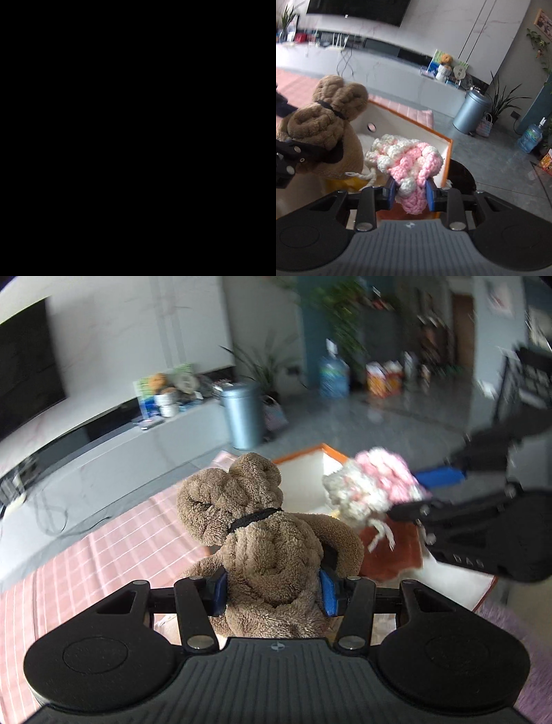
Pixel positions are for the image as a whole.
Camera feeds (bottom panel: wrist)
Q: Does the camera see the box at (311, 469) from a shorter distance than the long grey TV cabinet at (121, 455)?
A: yes
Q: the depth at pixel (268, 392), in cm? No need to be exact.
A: That's 176 cm.
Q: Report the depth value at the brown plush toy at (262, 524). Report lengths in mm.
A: 129 mm.
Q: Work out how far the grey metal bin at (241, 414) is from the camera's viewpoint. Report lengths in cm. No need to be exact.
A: The camera is 145 cm from the grey metal bin at (241, 414).
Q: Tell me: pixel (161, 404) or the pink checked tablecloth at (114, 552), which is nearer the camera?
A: Going with the pink checked tablecloth at (114, 552).
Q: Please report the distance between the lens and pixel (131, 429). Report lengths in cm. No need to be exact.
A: Maybe 138 cm.
